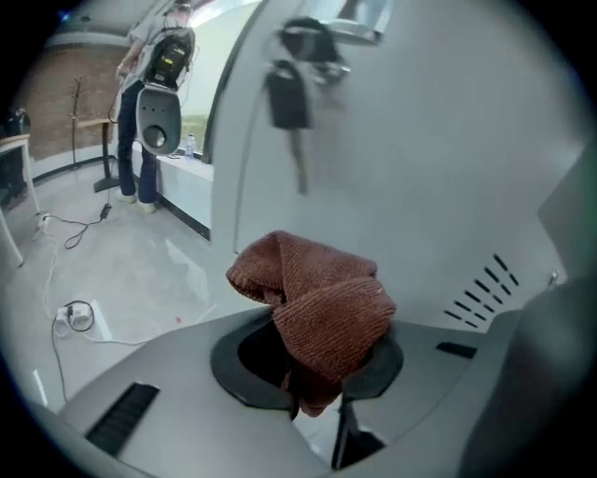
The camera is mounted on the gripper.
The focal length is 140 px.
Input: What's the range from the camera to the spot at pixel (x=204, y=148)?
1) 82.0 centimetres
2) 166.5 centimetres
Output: 1) 82.0 centimetres
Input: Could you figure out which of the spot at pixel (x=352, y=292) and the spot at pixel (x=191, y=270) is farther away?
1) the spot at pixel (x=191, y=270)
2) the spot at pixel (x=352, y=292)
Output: 1) the spot at pixel (x=191, y=270)
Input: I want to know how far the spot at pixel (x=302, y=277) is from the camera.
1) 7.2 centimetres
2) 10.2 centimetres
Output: 1) 7.2 centimetres
